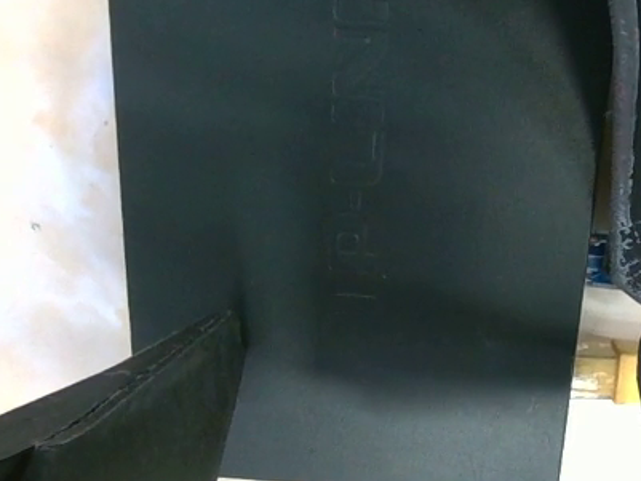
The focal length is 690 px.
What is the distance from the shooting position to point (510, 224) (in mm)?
139

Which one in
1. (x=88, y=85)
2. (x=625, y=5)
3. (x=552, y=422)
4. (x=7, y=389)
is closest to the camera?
(x=625, y=5)

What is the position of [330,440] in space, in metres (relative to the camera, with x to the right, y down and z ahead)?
(0.003, 0.046, 0.161)

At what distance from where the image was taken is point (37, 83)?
0.18 m

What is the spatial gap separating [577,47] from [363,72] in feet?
0.14

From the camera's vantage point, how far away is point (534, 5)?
127 millimetres

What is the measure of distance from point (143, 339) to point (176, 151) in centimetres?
4.4

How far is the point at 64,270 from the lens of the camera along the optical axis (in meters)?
0.19

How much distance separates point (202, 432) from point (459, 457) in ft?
0.20

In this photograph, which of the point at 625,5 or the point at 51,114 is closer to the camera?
the point at 625,5

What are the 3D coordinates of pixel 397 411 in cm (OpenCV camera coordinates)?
(1.8, 3.9, 15.5)

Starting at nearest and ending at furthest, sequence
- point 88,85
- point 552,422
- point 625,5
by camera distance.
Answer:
point 625,5 < point 552,422 < point 88,85

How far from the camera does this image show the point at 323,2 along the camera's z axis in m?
0.14

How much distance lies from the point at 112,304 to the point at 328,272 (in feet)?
0.23

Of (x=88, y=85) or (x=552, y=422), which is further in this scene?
(x=88, y=85)

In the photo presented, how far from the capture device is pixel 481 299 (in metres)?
0.14

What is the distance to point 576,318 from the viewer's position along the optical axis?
14.2cm

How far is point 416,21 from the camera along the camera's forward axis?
0.13 meters

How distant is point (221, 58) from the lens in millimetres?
142

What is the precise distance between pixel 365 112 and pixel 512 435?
0.259ft

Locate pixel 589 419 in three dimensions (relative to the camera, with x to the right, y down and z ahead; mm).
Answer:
(71, 48, 174)

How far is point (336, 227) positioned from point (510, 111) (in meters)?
0.04

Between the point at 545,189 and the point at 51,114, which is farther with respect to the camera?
the point at 51,114
